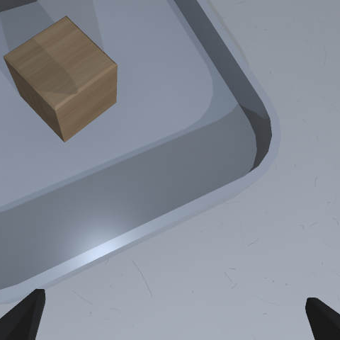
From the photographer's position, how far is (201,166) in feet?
0.737

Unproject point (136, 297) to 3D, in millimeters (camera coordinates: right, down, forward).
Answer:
(-18, 68, 197)

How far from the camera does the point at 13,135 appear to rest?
21.3cm

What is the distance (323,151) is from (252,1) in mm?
126

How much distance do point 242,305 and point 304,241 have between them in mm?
54

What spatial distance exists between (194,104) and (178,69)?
0.027m

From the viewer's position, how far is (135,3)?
259 millimetres

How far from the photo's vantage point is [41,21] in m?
0.243

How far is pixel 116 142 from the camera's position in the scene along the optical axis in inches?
8.73

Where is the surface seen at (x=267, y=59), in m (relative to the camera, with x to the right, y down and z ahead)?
(0.069, -0.078, 0.263)

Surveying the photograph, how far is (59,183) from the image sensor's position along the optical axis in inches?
8.18

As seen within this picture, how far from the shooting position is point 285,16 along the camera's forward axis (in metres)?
0.279

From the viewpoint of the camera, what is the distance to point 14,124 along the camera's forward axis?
0.216 meters

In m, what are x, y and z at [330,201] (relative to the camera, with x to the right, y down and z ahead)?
(0.099, 0.020, 0.233)

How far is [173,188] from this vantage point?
0.217 metres
